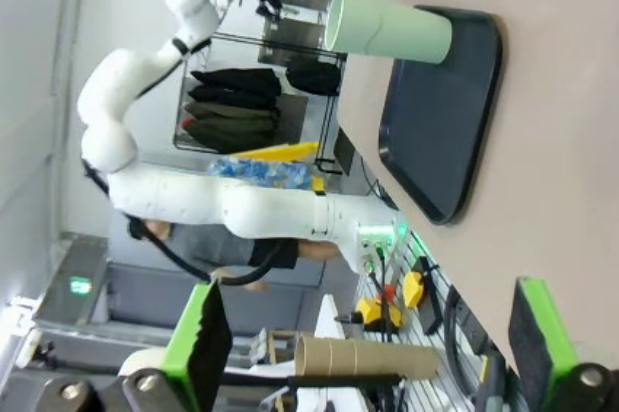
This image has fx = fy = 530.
At what distance from the camera does the placed cup seen at (373,26) appear?
Options: 39.2 inches | 25.7 inches
25.7 inches
Please work out how wide the placed cup seen at (373,26) is.
Options: 2.8 inches | 1.3 inches
2.8 inches
Next: overall length of the placed cup seen at (373,26).
Options: 12.7 inches | 6.6 inches | 24.4 inches | 46.9 inches
6.6 inches
